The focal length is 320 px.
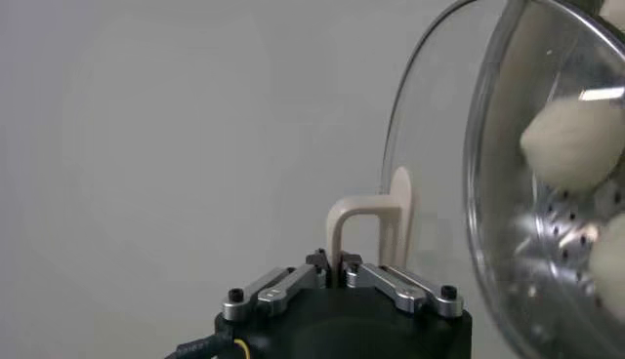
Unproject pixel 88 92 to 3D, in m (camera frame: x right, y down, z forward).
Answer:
(-0.390, -0.155, 0.544)

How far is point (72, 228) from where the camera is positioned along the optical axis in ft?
1.897

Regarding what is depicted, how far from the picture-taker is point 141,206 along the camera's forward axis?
554 millimetres

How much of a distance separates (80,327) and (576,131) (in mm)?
799

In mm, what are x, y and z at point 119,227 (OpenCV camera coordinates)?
(-348, 80, 565)

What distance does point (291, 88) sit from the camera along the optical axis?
491 mm

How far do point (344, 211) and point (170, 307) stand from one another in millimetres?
497

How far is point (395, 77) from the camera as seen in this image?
18.64 inches

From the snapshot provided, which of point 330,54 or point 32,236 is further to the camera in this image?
point 32,236

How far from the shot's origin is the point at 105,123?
54.6 centimetres

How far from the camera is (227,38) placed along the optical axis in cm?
49.7

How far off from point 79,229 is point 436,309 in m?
0.644

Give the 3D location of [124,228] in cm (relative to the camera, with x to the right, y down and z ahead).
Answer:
(-33.8, 8.2, 56.4)

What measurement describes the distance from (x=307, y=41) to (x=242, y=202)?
0.270 metres

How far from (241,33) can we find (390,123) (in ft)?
0.873

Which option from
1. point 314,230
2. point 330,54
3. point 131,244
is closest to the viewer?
point 330,54

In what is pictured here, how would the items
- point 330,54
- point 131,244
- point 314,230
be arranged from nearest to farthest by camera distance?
point 330,54, point 314,230, point 131,244

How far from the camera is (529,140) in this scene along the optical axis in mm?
267

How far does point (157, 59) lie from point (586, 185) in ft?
1.896

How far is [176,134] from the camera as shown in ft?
1.737

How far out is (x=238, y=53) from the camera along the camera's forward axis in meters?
0.497

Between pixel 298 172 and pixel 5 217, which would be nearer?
pixel 298 172

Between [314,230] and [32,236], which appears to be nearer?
[314,230]
